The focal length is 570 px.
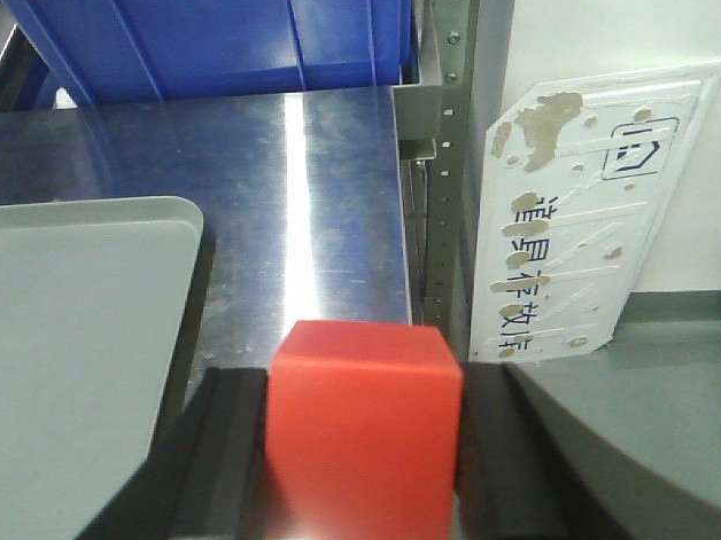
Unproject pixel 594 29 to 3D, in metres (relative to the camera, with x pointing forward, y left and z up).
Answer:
(0.687, -0.285, 0.294)

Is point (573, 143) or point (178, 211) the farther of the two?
point (573, 143)

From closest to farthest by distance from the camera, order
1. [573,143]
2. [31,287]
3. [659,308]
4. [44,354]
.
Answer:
[44,354] → [31,287] → [573,143] → [659,308]

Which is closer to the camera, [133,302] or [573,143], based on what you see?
[133,302]

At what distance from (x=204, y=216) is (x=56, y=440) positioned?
17.4 cm

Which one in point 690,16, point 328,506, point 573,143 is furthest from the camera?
point 573,143

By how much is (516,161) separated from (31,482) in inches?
27.24

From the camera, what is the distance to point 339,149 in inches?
17.73

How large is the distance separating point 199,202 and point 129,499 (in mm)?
370

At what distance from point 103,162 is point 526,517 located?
46.7 centimetres

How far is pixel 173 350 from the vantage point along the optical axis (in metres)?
0.331

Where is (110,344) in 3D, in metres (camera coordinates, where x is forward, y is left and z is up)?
(0.349, 0.152, -0.045)

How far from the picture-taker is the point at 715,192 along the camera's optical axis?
930 millimetres

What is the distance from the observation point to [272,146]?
1.507 ft

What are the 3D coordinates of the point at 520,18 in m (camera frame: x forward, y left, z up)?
(0.674, -0.192, 0.302)

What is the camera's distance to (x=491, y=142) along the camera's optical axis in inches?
30.70

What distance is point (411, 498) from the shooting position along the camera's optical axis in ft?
0.318

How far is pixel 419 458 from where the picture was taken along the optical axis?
0.314 ft

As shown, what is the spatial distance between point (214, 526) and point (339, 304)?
11.15 inches

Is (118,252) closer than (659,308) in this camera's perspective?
Yes

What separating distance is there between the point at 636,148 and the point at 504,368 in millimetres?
823

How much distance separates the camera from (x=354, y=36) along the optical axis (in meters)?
0.464

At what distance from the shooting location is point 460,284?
3.607 ft
